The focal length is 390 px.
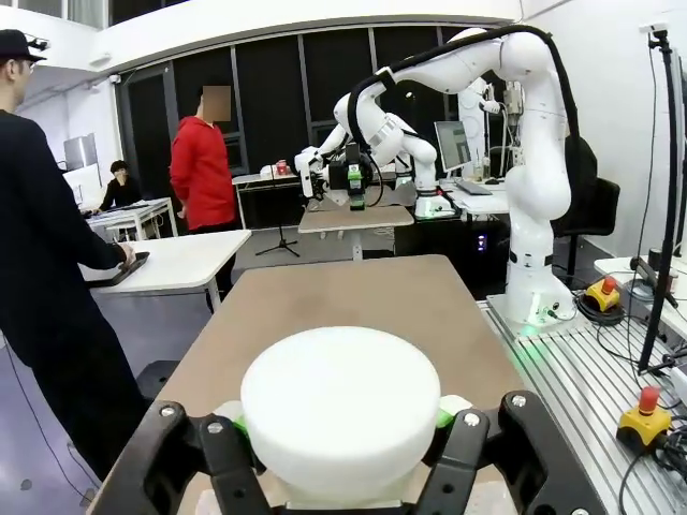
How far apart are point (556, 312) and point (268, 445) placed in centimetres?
101.6

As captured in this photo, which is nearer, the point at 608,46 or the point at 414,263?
the point at 414,263

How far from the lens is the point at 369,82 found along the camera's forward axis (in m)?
0.79

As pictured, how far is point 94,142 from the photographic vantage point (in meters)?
4.43

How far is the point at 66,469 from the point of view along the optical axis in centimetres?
135.9

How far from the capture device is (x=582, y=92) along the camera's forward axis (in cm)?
306.4

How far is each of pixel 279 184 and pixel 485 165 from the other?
2536mm

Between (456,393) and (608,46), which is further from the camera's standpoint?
(608,46)

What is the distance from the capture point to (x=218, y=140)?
7.637 ft

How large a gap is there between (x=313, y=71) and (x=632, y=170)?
3.73 metres

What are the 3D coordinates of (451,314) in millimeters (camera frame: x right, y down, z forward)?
(224, 103, 768)

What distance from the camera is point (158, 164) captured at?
4761 millimetres

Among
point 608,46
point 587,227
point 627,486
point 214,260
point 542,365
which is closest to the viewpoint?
point 627,486

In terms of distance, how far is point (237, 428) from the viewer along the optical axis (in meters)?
0.10

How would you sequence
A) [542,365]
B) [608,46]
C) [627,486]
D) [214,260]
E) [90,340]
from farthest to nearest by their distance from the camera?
[608,46] → [214,260] → [90,340] → [542,365] → [627,486]

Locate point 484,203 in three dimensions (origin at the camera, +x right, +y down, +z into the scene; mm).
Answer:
(807, -345, 2077)

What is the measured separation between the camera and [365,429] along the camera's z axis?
85mm

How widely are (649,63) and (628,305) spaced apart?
248.3 centimetres

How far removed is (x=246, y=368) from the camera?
0.65 meters

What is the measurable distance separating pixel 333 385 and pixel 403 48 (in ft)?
16.95

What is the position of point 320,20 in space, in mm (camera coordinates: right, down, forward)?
(-246, -2829, 3903)

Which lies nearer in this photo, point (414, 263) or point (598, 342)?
point (598, 342)

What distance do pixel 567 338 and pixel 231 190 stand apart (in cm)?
215.1
